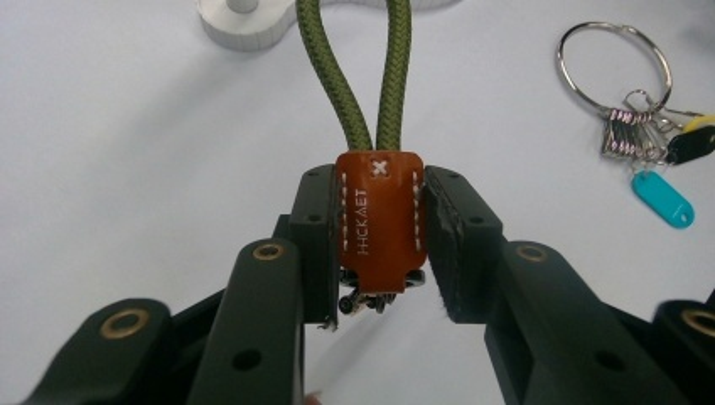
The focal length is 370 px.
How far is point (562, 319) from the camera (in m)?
0.058
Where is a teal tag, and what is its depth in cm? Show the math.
Position in the image: (653, 189)
Opposite edges: (636, 174), (690, 223)
Size in pixels = √((690 - 636)² + (223 - 174)²) = 73 px
Physical size ≈ 4.8 cm
Depth = focal length × physical size / size in pixels = 370 × 4.8 / 73 = 24.3 cm
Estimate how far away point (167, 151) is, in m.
0.215
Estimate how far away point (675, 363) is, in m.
0.057
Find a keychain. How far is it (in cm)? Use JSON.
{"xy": [646, 139], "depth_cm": 25.4}
